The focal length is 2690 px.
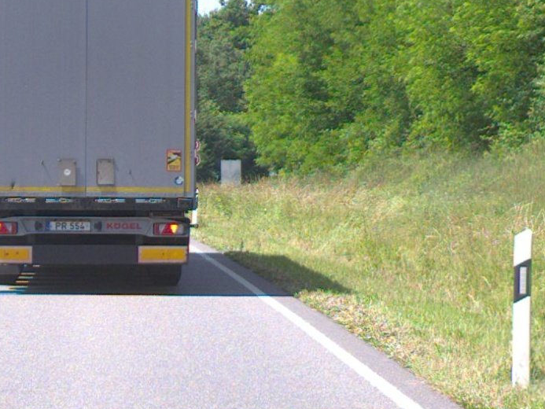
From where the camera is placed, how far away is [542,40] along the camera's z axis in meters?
58.5

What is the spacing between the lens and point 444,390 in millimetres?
18245

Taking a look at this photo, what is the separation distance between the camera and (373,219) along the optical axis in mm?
48619

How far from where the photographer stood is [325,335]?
24.3 m

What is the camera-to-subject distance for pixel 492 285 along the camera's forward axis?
30.0 meters

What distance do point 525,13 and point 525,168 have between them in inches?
195

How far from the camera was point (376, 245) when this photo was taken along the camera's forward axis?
42.9 m

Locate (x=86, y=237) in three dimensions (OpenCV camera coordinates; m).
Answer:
(-2.17, 0.39, 31.47)

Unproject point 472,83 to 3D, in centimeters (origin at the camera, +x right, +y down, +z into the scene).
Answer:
(465, -280, 6295)

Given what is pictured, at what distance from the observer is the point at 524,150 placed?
187 ft

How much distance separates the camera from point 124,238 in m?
33.3

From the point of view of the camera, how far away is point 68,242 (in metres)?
31.0

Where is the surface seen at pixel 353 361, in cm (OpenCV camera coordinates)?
(62, 121, 2093)
